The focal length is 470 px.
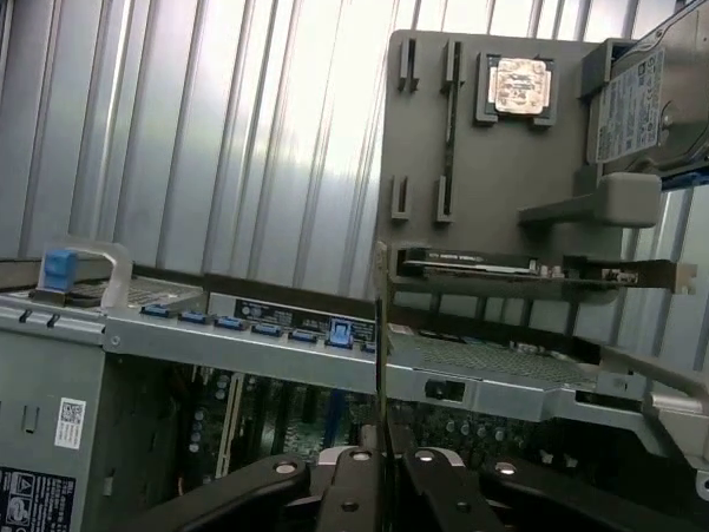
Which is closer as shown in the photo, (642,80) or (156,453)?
(642,80)

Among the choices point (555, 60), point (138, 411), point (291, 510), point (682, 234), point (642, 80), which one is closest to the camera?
point (291, 510)

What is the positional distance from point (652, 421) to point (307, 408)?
245mm

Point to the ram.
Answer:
(381,341)

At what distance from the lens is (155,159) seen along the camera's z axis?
15.59 inches

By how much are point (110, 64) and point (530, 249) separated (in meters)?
0.388

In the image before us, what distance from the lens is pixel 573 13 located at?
393mm

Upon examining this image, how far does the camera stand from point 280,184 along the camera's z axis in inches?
15.60

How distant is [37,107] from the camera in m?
0.392

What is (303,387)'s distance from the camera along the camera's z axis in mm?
383

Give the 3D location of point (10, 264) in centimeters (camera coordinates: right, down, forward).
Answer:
(-18.4, -0.1, 24.5)

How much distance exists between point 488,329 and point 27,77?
445 mm

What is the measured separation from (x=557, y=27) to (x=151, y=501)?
1.652 ft

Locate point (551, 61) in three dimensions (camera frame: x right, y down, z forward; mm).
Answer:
(159, -165, 377)

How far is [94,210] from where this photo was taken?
39.8 cm

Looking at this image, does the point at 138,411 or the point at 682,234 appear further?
the point at 682,234

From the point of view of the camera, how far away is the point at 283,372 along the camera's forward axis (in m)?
0.227

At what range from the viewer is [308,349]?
23.0 cm
